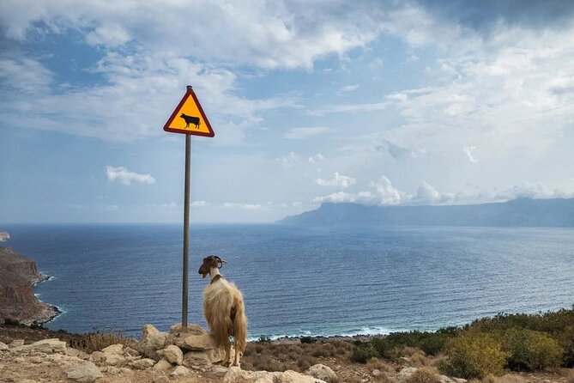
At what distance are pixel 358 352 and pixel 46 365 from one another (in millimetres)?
10762

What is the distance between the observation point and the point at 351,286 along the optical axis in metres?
71.2

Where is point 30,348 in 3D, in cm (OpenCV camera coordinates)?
(-508, 310, 769)

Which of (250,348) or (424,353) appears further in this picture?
(250,348)

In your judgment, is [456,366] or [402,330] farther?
[402,330]

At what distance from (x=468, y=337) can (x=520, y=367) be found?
149cm

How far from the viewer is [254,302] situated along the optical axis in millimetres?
60438

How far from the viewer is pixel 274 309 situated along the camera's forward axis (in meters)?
56.7

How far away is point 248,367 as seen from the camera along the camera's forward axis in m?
10.8

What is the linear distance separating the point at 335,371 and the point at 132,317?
47.1 meters

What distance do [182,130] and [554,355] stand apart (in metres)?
11.1

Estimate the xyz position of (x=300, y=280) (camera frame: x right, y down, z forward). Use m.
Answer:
(2.72, 17.56, 76.81)

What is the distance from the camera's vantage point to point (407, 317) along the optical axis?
175 feet

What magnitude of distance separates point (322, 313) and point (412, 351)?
42.2m

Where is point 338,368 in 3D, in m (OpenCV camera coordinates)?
(1.71, 5.89, 12.92)

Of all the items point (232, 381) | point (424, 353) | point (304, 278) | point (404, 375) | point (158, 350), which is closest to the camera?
point (232, 381)

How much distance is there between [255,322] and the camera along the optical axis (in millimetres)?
50781

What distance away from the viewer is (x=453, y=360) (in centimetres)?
1006

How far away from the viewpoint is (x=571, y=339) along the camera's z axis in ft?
39.6

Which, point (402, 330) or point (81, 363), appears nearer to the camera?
point (81, 363)

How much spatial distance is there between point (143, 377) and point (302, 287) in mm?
66504

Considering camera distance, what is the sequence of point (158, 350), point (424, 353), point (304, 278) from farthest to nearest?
1. point (304, 278)
2. point (424, 353)
3. point (158, 350)

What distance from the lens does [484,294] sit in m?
63.6
